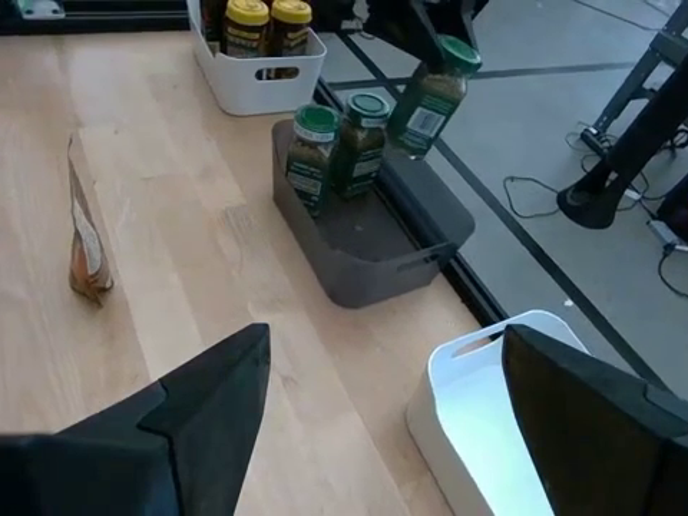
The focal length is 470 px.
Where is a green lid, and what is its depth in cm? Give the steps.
Position in the image: (462, 56)
Edge pixels: (440, 43), (479, 66)
Size in pixels = √((479 - 440)² + (66 - 43)²) = 45 px
True size ≈ 4.0 cm
Distance = focal length × true size / size in pixels = 470 × 4.0 / 45 = 41.8 cm
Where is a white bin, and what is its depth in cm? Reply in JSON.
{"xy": [248, 95], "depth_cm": 56.6}
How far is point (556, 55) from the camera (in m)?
3.203
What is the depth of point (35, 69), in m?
0.562
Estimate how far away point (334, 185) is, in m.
0.523
